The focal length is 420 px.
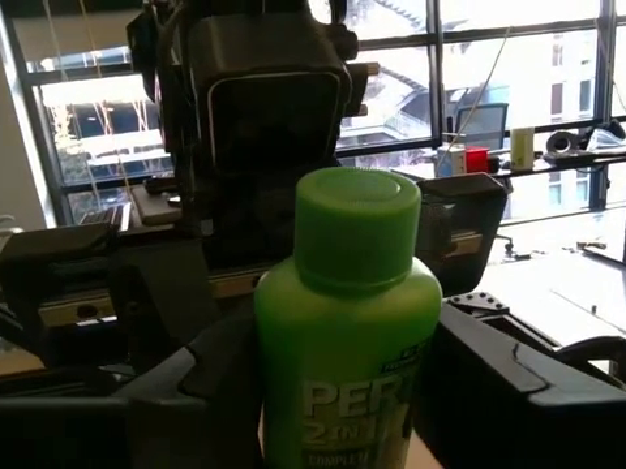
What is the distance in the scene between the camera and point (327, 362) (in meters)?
0.076

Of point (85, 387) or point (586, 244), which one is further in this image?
point (586, 244)

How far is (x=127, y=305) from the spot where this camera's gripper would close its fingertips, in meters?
0.071

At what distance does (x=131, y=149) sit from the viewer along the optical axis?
3.215 metres

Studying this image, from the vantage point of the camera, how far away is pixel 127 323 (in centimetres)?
13.5

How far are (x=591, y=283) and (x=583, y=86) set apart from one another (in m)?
1.848

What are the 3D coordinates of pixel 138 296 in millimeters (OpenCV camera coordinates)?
(-54, 19, 131)

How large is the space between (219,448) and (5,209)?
3633mm

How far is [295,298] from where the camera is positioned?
3.01 inches

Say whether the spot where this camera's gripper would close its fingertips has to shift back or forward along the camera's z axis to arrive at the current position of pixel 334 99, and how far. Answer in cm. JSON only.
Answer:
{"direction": "forward", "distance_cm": 3.6}

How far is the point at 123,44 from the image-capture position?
116.45 inches

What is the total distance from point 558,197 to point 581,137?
3.981ft

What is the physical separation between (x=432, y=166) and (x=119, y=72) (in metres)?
2.294

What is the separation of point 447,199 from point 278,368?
107mm

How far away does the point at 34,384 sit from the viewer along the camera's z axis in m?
0.515

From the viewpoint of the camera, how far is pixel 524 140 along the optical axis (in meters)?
2.197

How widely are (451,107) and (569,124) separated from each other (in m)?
1.026

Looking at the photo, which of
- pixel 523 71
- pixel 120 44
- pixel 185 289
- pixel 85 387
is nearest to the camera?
pixel 185 289

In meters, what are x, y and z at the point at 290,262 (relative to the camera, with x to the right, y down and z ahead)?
(-0.005, 0.006, 0.085)

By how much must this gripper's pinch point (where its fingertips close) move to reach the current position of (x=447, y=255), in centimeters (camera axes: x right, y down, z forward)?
(4.7, -0.9, 6.6)

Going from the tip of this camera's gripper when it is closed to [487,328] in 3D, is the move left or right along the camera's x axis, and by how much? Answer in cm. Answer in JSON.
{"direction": "right", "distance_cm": 2.6}

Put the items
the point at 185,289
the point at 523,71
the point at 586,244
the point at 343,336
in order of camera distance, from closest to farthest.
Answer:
1. the point at 343,336
2. the point at 185,289
3. the point at 586,244
4. the point at 523,71

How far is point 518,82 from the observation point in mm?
3463

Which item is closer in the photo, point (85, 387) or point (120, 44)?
point (85, 387)

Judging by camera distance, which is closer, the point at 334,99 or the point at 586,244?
the point at 334,99

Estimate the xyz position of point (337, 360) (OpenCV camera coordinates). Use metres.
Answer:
(0.004, 0.022, 0.076)

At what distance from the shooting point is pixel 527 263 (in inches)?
120.78
